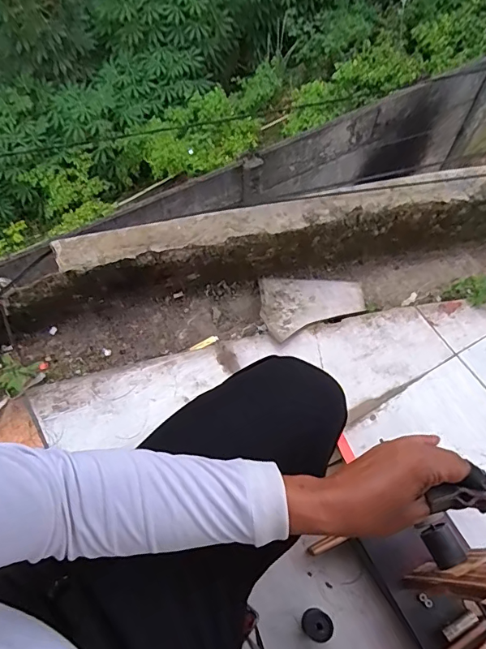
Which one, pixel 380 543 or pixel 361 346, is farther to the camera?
pixel 361 346

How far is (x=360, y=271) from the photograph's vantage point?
1.091 meters

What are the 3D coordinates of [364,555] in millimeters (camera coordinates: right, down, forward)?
(210, 400, 759)

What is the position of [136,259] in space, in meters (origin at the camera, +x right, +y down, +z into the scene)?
(-0.218, -0.131, 0.925)

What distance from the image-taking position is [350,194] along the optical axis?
38.79 inches

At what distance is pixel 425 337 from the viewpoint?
964 millimetres

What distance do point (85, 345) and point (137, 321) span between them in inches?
4.98

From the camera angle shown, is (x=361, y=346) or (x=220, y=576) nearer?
(x=220, y=576)

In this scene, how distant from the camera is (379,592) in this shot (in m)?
0.735

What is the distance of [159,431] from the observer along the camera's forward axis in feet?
1.697

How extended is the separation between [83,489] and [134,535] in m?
0.060

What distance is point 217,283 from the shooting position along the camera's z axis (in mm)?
1043

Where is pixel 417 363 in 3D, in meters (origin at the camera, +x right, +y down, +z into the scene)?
(0.353, 0.082, 0.933)

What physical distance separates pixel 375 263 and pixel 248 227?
0.333m

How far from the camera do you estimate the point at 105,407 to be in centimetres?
89.2

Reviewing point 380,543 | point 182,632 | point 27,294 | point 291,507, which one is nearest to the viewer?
point 291,507

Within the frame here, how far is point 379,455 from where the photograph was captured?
424mm

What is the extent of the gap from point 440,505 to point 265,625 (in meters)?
0.473

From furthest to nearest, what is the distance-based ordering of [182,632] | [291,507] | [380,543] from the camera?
[380,543] > [182,632] > [291,507]

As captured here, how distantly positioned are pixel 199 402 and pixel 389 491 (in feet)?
0.764

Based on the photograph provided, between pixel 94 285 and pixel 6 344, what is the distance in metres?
0.244

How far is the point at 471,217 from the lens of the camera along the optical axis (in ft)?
3.409
